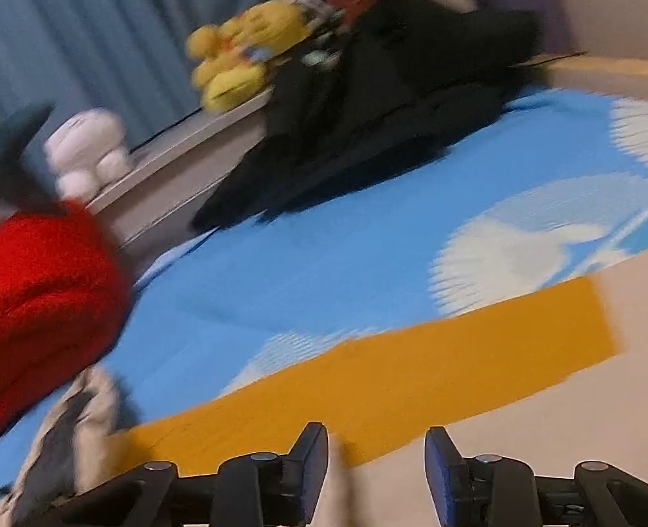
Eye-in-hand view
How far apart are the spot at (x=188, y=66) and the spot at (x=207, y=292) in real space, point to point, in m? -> 1.312 meters
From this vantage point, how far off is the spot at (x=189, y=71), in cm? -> 167.4 centimeters
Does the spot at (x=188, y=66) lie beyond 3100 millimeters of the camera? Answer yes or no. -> no
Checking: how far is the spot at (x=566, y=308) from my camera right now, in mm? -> 337 millimeters
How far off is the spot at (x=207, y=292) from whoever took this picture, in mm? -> 685 millimeters
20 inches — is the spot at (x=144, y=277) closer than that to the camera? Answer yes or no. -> no
